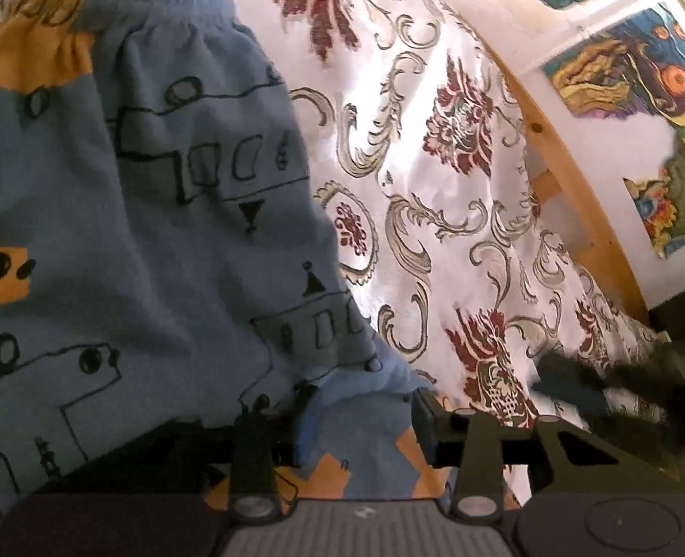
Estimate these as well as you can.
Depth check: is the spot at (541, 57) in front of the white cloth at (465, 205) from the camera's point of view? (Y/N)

N.

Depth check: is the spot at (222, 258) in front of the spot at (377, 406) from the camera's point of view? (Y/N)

Y.

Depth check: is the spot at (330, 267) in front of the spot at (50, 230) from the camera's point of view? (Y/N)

N.

